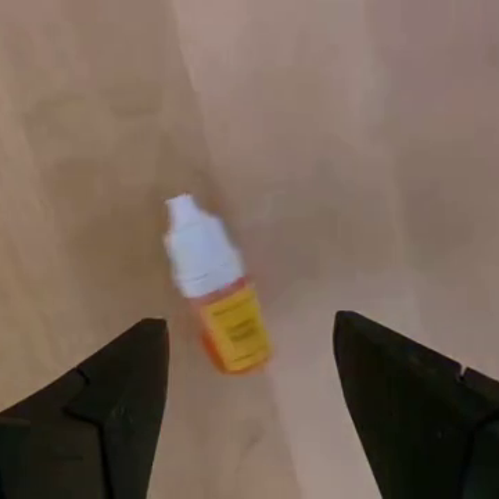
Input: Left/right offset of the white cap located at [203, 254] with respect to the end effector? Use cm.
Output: Left by 1.2cm
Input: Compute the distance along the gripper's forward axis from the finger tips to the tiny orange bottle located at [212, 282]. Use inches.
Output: 0.2in
